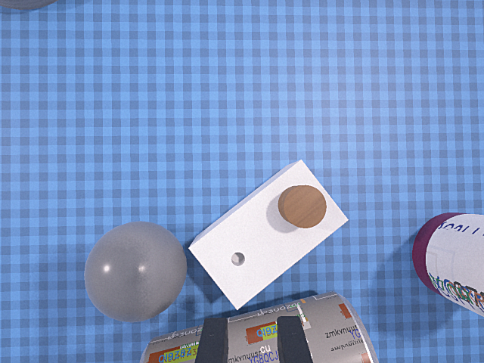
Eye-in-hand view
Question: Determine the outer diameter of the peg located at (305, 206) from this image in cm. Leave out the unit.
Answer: 2.2

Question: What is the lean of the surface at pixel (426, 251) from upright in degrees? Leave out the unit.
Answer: 1

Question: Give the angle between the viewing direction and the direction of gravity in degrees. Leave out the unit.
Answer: 3

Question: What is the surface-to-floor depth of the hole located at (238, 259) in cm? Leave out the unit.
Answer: 0.8

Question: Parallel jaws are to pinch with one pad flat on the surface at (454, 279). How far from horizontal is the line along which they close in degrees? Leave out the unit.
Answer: 0

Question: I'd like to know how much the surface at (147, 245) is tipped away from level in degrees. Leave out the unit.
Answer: 49

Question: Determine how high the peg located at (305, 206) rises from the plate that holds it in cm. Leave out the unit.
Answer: 1.8

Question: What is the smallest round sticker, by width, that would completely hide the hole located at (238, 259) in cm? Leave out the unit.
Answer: 0.8

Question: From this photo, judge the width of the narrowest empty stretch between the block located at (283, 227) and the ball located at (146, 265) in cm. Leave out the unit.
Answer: 0.6

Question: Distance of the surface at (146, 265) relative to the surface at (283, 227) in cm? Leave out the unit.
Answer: 7.5

